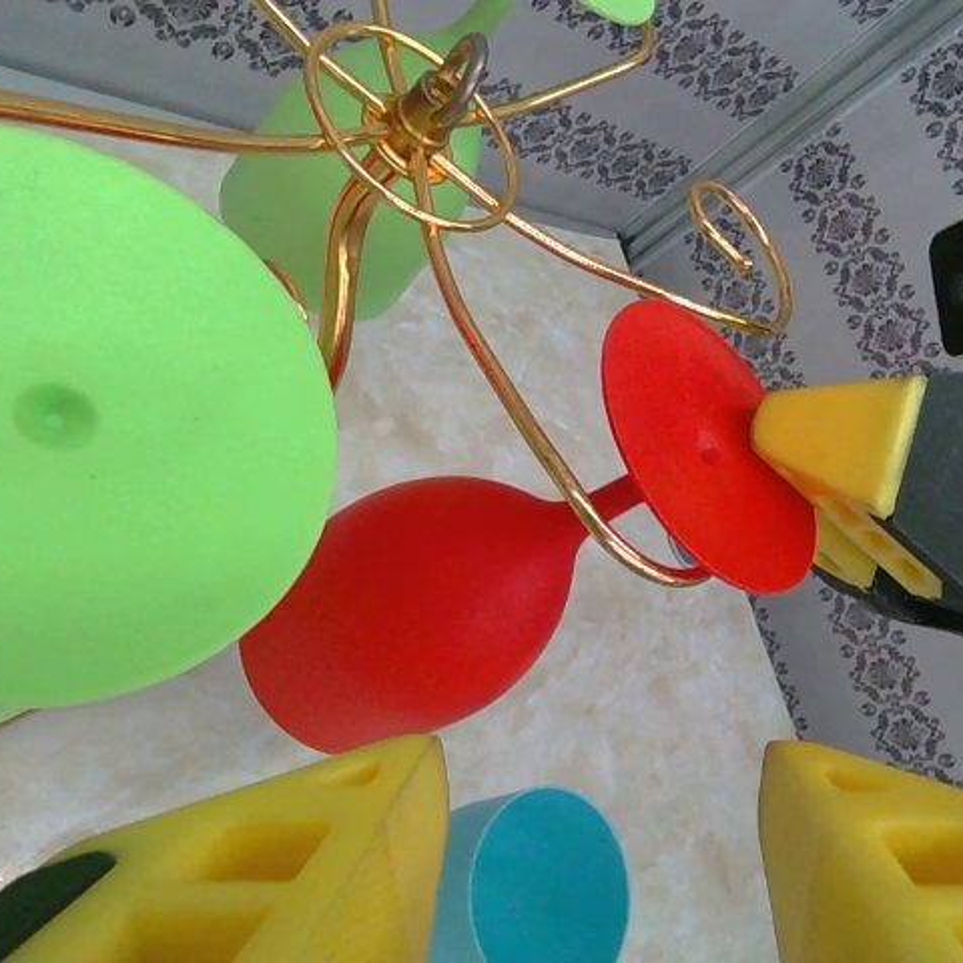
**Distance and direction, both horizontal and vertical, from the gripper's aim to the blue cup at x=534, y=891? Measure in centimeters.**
3.1 to the left; 24.3 down

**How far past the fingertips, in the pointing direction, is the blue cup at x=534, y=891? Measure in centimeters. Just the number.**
16.6

